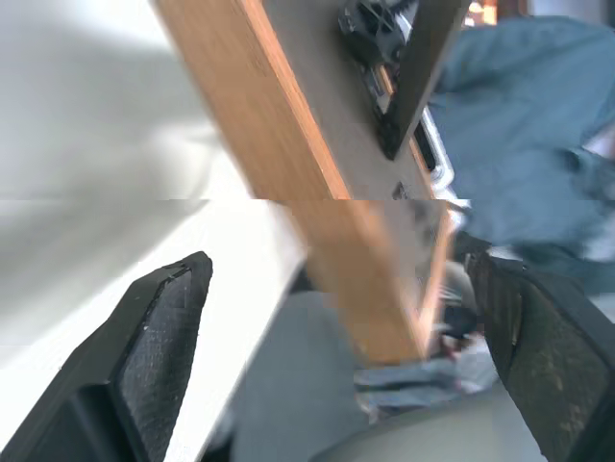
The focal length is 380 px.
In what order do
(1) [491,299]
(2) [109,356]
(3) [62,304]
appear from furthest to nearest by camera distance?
(3) [62,304] → (1) [491,299] → (2) [109,356]

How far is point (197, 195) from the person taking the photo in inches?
11.16

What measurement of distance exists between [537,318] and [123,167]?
0.23 meters

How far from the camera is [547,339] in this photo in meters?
0.07

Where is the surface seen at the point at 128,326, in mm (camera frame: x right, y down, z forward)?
(-31, 16, 66)

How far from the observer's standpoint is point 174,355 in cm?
7.8

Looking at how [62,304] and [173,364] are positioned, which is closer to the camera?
[173,364]

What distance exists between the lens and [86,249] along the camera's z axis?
0.19 metres

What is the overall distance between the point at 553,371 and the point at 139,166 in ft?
0.78

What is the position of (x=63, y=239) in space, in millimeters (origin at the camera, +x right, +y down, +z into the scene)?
(-119, 3, 183)

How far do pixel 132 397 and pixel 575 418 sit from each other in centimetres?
7.4

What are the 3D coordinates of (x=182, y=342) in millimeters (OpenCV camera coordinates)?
(-28, 24, 83)

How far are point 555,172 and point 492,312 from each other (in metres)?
0.94

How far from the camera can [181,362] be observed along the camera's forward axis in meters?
0.08

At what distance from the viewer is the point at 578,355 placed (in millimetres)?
62

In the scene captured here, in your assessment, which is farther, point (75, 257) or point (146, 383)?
point (75, 257)

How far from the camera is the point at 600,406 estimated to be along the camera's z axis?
0.06 metres

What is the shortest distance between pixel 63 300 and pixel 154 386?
139 mm

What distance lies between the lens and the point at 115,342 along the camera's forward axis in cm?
6.3

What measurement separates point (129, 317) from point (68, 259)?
144 mm

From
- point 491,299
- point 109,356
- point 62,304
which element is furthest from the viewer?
point 62,304

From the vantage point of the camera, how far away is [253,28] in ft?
0.29

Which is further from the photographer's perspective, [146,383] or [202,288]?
[202,288]
